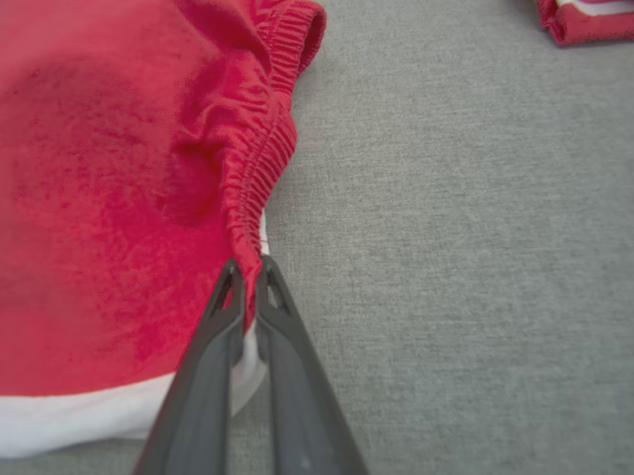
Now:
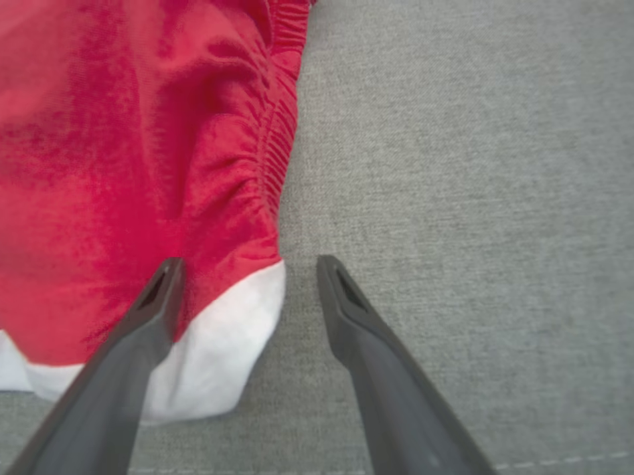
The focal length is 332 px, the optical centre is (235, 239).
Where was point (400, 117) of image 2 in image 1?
[384, 223]
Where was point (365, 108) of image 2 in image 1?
[351, 209]
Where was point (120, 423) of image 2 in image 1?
on the gripper
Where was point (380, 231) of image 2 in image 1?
[356, 346]
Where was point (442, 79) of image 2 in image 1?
[429, 184]
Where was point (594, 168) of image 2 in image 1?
[570, 297]
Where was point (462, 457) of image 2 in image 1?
on the gripper
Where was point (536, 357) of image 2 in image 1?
out of view
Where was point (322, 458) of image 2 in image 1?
out of view
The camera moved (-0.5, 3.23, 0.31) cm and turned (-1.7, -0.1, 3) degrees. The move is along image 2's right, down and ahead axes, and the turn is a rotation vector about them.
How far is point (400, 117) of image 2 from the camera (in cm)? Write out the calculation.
Same point in image 1: (384, 223)
Lens distortion: small
Without the rotation = (384, 223) rotated by (1.7, 0.1, -3) degrees = (384, 205)
Disparity in y = 205 - 117 = 88 px
Pixels from centre = 205 - 239 = -34 px
Depth = (focal length · move down - pixels from centre · move ahead) / disparity = (332 · 3.23 - (-34) · 0.31) / 88 = (1072.36 - (-10.54)) / 88 = 1082.9 / 88 = 12.3 cm
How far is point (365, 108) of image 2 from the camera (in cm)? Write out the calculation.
Same point in image 1: (351, 209)
Lens distortion: small
Without the rotation = (351, 209) rotated by (1.7, 0.1, -3) degrees = (350, 193)
Disparity in y = 193 - 108 = 85 px
Pixels from centre = 193 - 239 = -46 px
Depth = (focal length · move down - pixels from centre · move ahead) / disparity = (332 · 3.23 - (-46) · 0.31) / 85 = (1072.36 - (-14.26)) / 85 = 1086.62 / 85 = 12.8 cm
